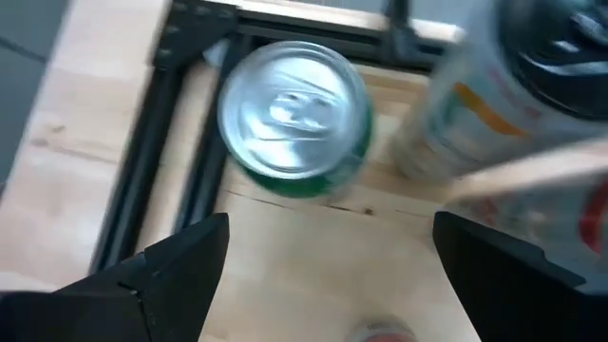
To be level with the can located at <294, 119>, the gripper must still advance 3.4 cm.
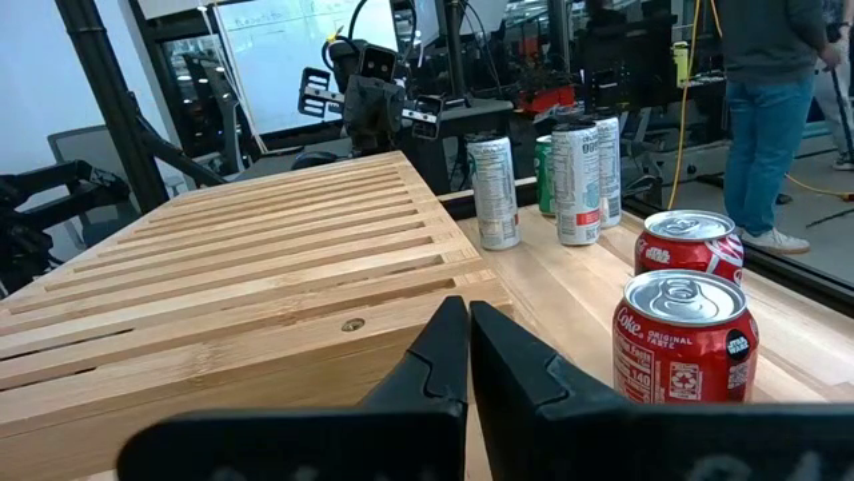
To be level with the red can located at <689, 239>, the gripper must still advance 15.8 cm.
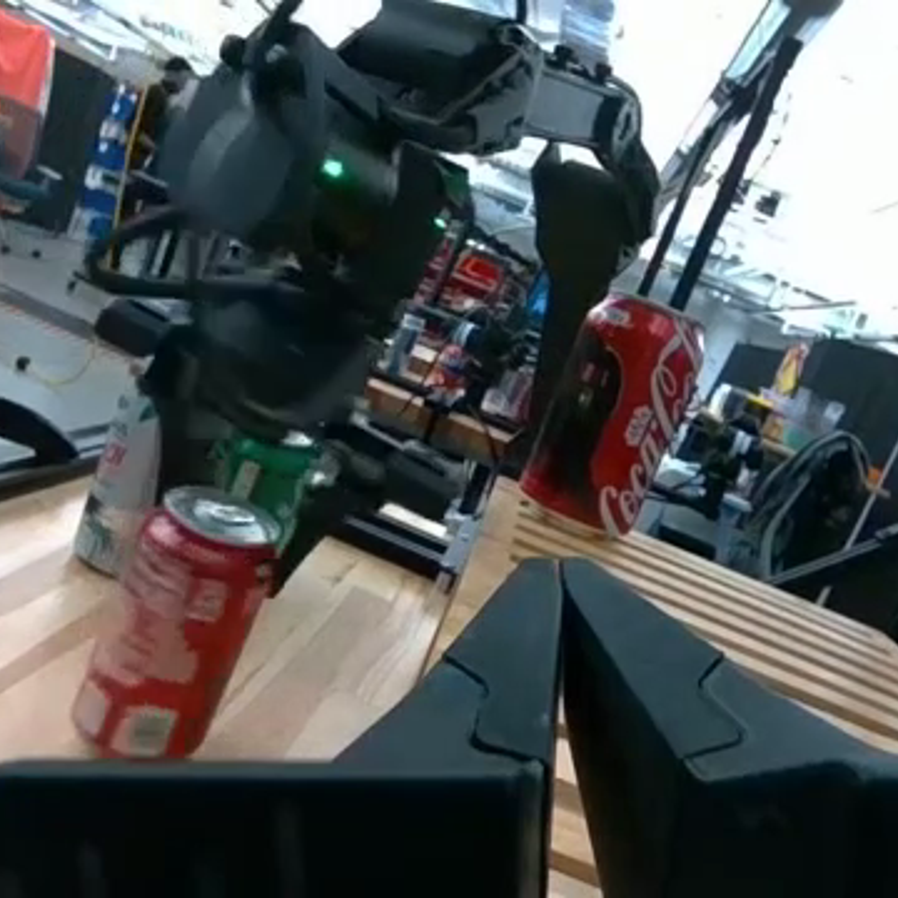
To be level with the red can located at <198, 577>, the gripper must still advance 24.0 cm.
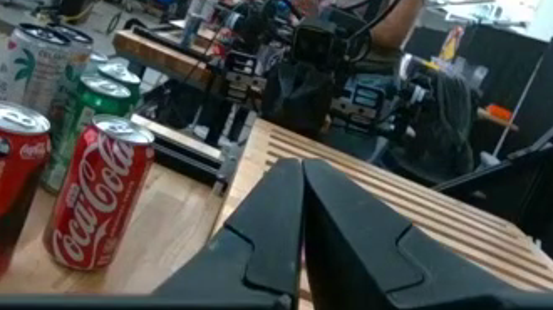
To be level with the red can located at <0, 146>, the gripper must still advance 24.5 cm.
